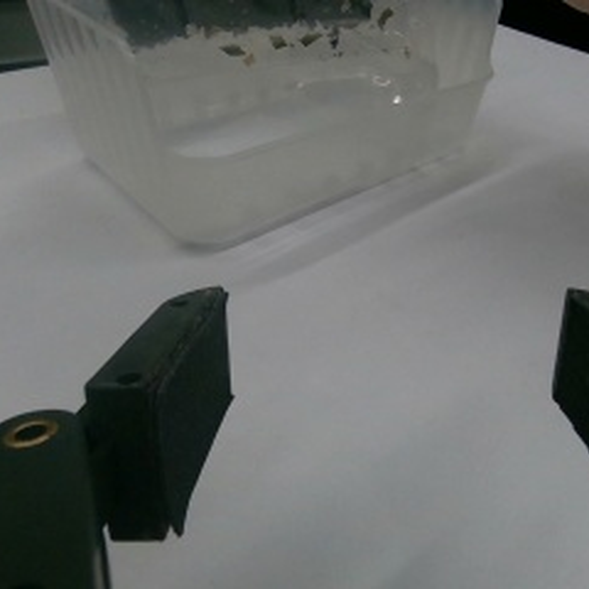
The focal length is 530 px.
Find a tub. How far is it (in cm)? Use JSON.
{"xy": [276, 121], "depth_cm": 35.8}
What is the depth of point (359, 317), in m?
0.230
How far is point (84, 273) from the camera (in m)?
0.233
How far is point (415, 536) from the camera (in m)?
0.162
